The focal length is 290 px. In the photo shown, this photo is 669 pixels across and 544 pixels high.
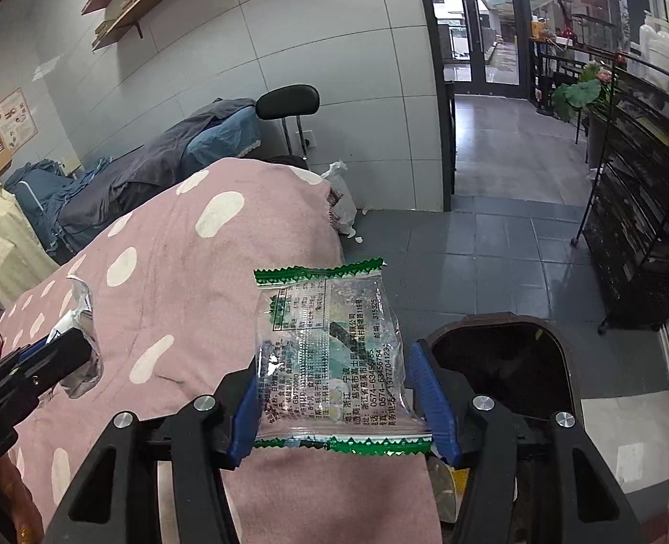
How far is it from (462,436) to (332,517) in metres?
0.107

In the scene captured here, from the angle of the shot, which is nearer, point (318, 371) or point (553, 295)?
point (318, 371)

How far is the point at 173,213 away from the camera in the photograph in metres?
0.388

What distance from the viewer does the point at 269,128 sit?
1201 mm

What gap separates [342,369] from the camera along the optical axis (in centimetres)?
10.3

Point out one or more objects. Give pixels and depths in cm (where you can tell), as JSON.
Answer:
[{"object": "clear plastic packet", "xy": [330, 348]}, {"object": "white bag", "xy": [342, 200]}, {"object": "dark brown bin", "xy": [502, 352], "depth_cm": 37.5}, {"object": "glass door", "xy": [483, 28]}, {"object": "black stool", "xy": [287, 102], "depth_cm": 101.8}]

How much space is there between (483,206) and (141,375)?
149.2 cm

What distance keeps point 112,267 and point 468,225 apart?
132.1 centimetres

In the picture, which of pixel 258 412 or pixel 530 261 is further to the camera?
pixel 530 261

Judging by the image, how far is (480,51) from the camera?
8.961 feet

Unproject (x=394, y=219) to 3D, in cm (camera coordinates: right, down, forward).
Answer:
(29.1, -25.7, 139.4)

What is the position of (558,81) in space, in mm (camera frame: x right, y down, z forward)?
(2761, -2408, 2247)

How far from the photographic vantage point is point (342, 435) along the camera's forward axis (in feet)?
0.290

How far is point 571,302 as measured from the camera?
32.51 inches

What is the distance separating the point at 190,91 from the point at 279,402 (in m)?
1.679

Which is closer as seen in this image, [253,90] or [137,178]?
[137,178]

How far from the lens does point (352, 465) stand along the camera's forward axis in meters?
0.136

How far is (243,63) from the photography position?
1.049 metres
